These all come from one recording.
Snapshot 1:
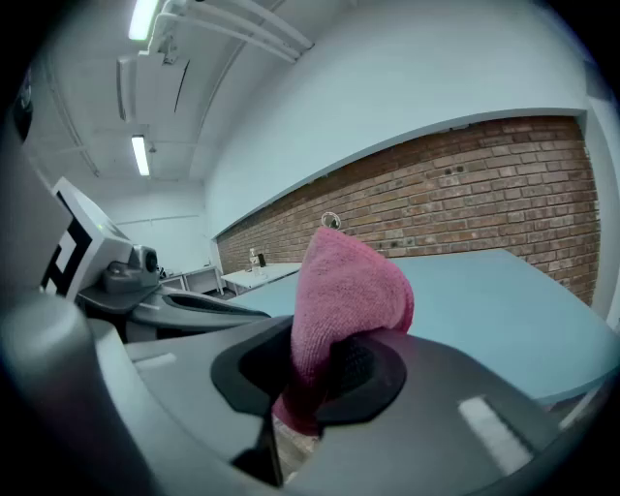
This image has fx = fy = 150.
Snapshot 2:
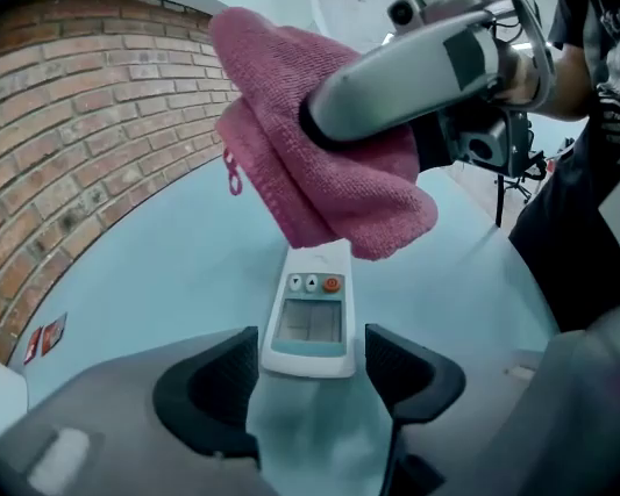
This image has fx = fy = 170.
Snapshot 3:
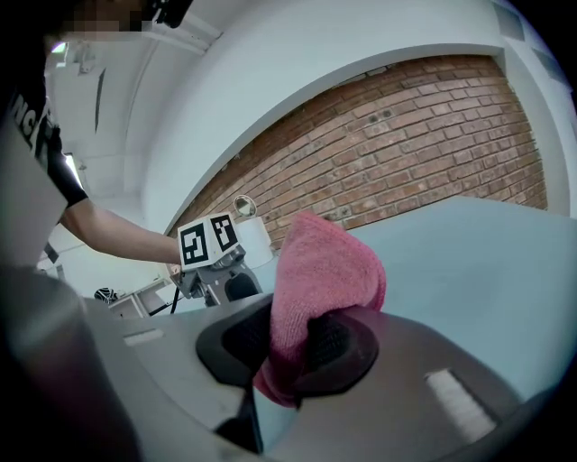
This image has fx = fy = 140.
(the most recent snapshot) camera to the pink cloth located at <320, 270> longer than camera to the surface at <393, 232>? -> no
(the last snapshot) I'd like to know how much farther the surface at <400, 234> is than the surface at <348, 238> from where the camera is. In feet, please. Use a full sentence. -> Seen from the camera, the surface at <400, 234> lies further off than the surface at <348, 238> by about 0.7 feet.
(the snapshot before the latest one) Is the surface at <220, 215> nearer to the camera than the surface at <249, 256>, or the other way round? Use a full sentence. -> Between the surface at <249, 256> and the surface at <220, 215>, the one closer to the camera is the surface at <249, 256>.
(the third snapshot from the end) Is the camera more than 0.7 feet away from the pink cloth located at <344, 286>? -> no
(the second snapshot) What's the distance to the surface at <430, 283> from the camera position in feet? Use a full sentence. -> From where the picture was taken, the surface at <430, 283> is about 0.5 feet away.
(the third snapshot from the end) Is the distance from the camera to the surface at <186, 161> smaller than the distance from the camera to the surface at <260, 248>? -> no
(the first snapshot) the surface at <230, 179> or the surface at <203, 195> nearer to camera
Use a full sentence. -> Comparing the surface at <230, 179> with the surface at <203, 195>, the nearer to the camera is the surface at <230, 179>.
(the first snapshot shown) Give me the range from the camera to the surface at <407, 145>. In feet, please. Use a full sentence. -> Along the camera's viewing axis, the surface at <407, 145> is 2.2 feet out.
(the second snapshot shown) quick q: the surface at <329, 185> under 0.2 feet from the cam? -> no
